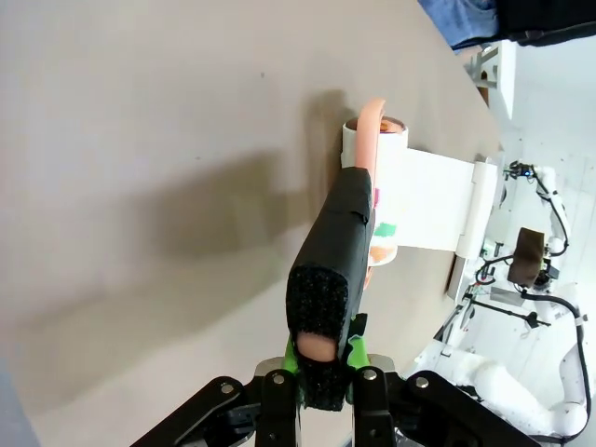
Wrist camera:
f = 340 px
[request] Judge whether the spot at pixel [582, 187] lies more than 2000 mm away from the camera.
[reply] Yes.
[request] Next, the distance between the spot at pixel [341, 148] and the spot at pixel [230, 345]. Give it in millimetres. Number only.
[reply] 153
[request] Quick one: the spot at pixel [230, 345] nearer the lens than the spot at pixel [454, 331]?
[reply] Yes.
